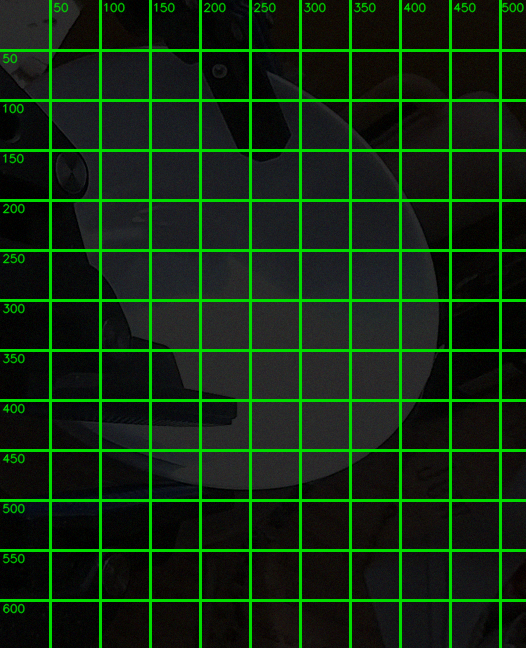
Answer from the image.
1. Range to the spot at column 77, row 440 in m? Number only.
0.107
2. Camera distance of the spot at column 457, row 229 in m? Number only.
0.356
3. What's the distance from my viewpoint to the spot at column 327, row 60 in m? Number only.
0.366
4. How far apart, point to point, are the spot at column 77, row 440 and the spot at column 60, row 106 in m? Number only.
0.110
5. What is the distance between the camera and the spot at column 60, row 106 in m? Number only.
0.155
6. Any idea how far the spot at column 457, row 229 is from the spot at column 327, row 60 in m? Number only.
0.162
